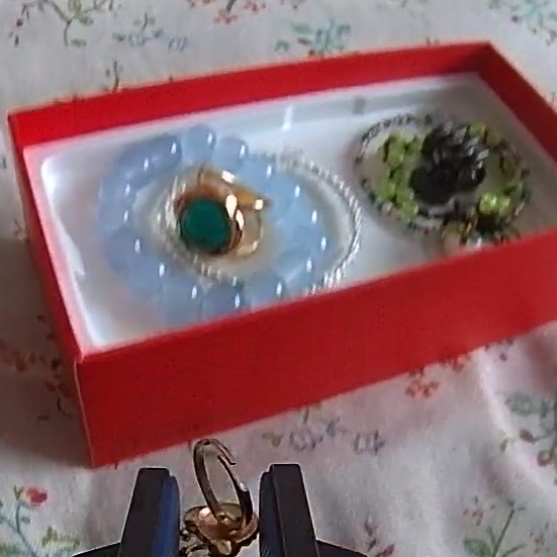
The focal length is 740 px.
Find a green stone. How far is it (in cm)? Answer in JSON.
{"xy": [205, 223], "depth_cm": 20.4}
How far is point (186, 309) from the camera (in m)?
0.195
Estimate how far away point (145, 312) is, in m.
0.194
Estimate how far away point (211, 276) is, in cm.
20.2
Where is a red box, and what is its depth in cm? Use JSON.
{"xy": [172, 388], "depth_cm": 18.7}
